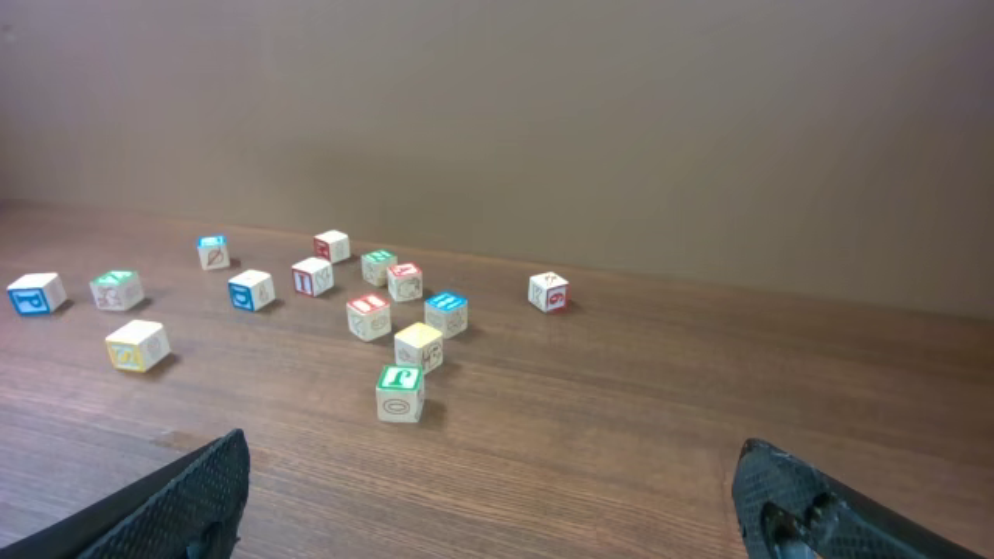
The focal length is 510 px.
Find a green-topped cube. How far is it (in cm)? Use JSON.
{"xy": [401, 379], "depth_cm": 36.4}
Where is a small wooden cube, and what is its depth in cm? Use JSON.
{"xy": [140, 342], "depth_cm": 40.2}
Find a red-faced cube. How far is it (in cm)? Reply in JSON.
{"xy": [312, 270], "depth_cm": 53.1}
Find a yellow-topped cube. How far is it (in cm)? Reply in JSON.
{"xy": [420, 339], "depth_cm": 41.7}
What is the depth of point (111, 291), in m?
0.493
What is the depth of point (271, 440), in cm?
34.5
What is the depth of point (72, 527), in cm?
6.1
